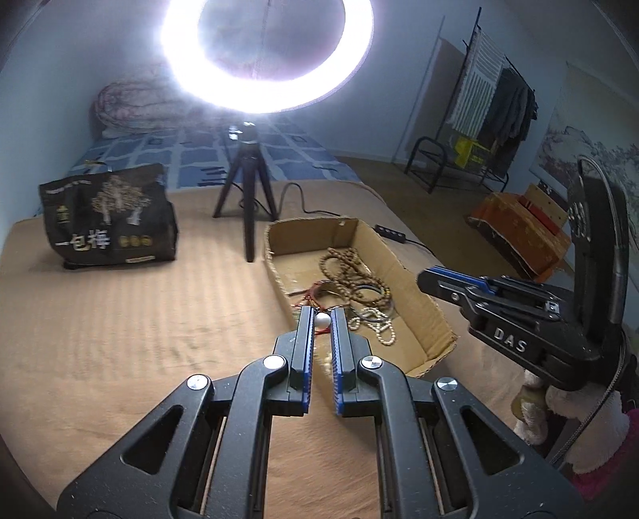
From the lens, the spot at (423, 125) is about 191.3 cm away.
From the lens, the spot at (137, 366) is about 19.8 cm away.
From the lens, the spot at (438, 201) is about 166.5 cm away.
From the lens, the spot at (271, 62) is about 23.8 cm away.
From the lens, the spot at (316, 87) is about 27.0 cm away.
